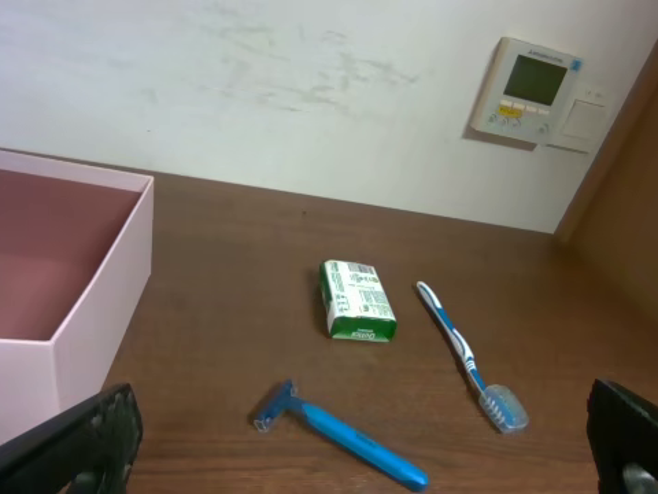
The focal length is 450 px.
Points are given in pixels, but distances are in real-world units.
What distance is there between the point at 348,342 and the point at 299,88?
0.342 m

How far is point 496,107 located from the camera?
603 mm

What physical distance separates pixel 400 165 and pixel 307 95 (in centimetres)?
16.8

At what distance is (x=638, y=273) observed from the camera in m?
0.612

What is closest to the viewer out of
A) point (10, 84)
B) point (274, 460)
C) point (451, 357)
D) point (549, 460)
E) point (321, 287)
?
point (274, 460)

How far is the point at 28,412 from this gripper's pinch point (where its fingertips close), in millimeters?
193

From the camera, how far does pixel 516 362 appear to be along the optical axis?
1.363 feet

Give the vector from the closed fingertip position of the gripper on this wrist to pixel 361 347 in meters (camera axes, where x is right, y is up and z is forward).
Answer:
(0.023, -0.052, 0.288)

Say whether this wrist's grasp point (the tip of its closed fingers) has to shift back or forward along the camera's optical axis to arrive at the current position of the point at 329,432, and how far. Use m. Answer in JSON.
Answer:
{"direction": "forward", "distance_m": 0.192}

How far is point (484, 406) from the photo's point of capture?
346mm

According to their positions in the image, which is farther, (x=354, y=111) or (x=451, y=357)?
(x=354, y=111)

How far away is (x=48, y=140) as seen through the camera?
55.6cm

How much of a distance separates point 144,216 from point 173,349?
104 millimetres

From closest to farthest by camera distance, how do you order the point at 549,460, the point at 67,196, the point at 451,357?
the point at 549,460 → the point at 67,196 → the point at 451,357

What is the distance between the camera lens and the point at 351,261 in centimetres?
51.0

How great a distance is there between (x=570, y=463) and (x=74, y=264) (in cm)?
43.0

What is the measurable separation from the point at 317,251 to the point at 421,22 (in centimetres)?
31.6

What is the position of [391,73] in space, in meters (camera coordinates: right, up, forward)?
(0.082, 0.226, 0.574)

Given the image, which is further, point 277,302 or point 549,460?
point 277,302

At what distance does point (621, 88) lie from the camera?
2.083 feet

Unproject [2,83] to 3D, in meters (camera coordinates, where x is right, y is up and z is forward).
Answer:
(-0.368, 0.185, 0.517)

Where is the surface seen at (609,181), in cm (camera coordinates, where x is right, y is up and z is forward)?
(44.7, 10.4, 68.1)

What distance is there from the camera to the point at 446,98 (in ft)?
1.978

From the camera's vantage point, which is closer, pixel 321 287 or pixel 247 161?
pixel 321 287

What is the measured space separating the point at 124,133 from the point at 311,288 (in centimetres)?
32.4

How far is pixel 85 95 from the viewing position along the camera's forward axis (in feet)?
1.757

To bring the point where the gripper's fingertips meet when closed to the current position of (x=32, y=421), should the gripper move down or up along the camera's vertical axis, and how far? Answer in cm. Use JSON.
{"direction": "down", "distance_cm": 4.8}
